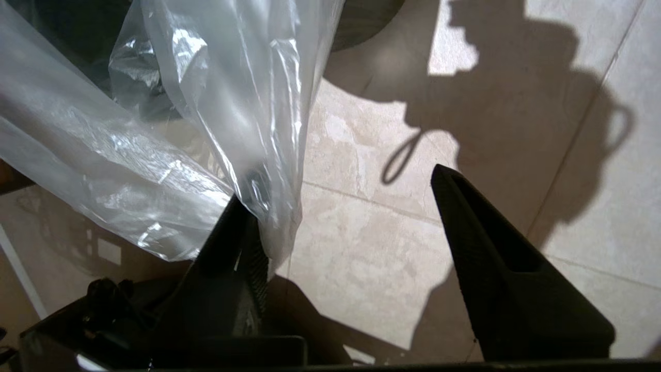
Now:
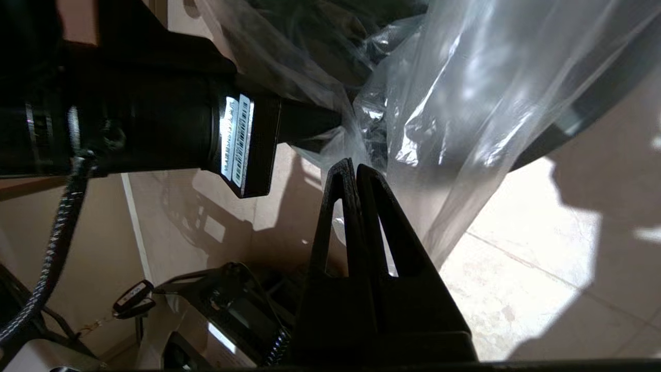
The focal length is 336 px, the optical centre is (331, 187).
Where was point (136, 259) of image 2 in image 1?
[28, 307]
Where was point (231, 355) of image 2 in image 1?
out of view
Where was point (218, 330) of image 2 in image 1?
[89, 361]
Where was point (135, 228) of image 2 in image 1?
[18, 272]
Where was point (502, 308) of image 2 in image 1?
[403, 266]
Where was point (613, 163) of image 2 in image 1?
[465, 98]
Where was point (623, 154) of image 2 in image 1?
[470, 88]
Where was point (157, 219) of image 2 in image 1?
[43, 256]
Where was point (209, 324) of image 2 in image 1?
[79, 357]
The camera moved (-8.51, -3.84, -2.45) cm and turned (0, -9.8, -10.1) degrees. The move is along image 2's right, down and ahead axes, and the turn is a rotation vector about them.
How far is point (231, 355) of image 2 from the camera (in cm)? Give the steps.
In image 1: out of view, so can't triangulate
Depth by eye ≈ 43.9 cm
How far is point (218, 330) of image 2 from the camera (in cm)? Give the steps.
In image 1: (89, 361)
Lens distortion: small
With the camera's turn undone = (89, 361) rotated by (0, 9.8, 10.1) degrees = (144, 307)
Parallax in x = 144 - 218 = -74 px
Pixels from centre = 144 - 331 = -187 px
Depth = (focal length * move right - pixels from centre * move ahead) / parallax = (336 * (-8.51) - (-187) * (-2.45)) / (-74) = (-2859.36 - 458.15) / (-74) = -3317.51 / (-74) = 44.8 cm
